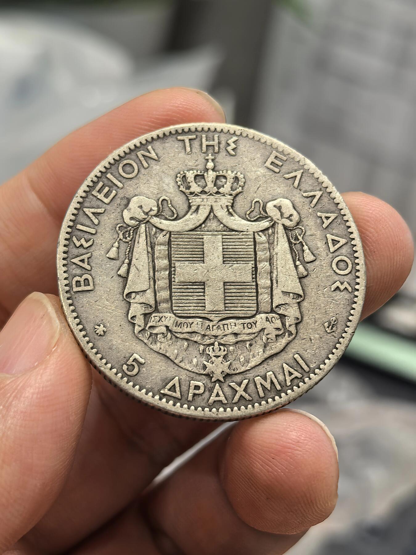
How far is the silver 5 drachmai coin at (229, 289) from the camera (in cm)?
10.4
